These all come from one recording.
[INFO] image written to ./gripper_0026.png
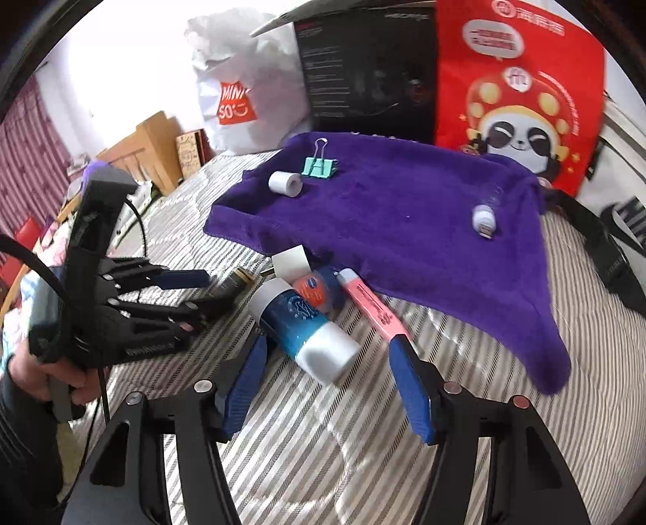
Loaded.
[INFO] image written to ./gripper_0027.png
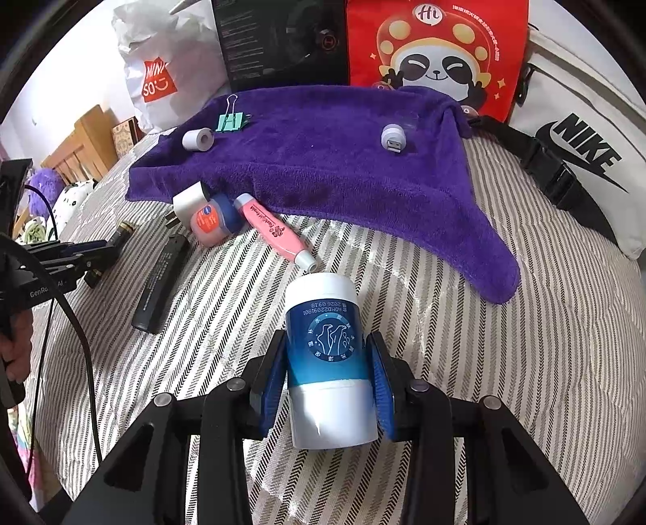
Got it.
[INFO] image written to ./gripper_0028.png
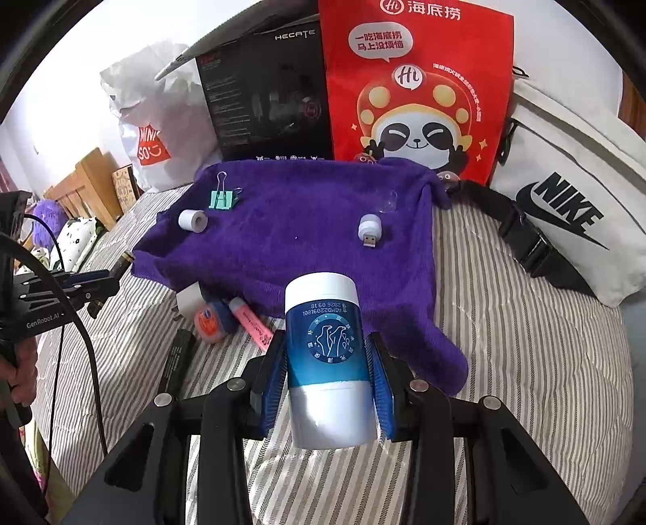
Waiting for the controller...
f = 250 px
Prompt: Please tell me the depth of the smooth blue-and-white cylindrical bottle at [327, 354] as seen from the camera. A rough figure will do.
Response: about 0.09 m

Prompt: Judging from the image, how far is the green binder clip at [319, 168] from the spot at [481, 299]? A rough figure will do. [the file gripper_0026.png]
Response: about 0.25 m

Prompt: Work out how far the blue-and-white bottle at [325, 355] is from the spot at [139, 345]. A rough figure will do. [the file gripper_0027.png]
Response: about 0.14 m

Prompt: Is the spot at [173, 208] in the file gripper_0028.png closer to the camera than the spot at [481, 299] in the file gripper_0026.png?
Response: no

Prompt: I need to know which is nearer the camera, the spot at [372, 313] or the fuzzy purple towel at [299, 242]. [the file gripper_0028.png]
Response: the spot at [372, 313]

